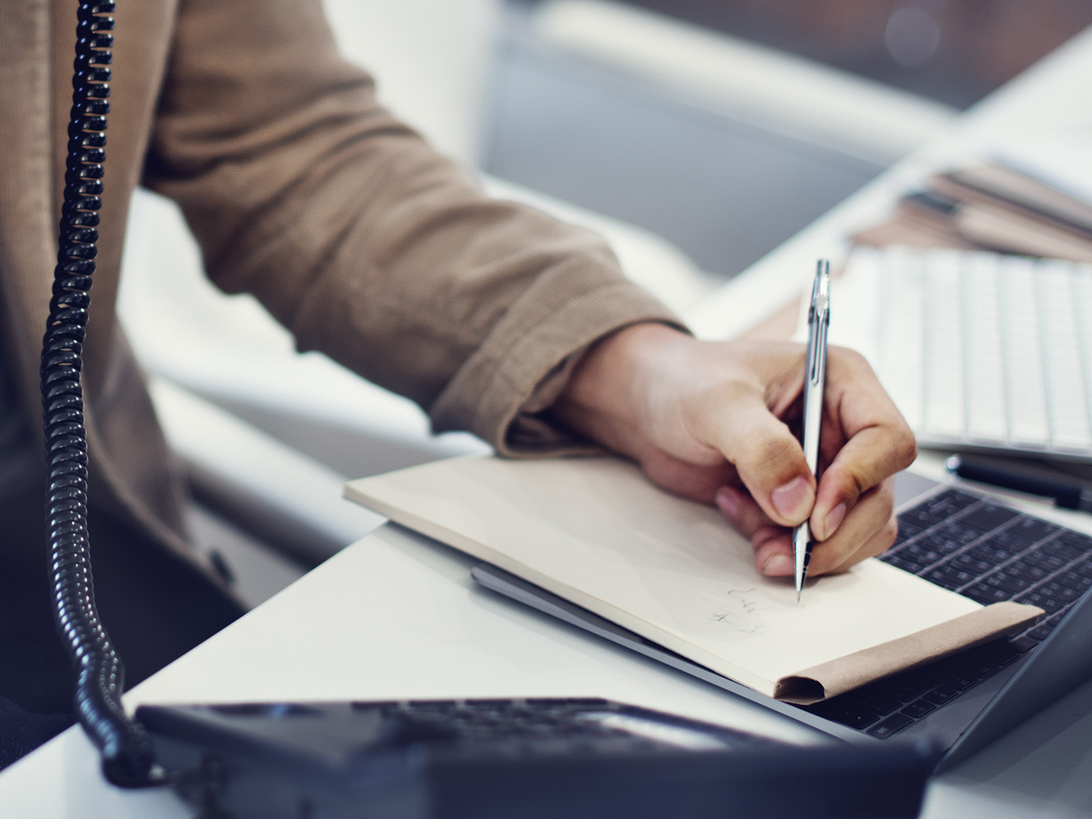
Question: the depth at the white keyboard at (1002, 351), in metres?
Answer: The camera is 0.957 meters from the white keyboard at (1002, 351).

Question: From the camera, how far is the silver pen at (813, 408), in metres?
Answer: Roughly 0.777 meters from the viewpoint.

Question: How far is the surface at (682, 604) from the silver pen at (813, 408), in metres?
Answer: 0.098 meters

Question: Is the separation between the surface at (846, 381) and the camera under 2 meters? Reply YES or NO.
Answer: YES

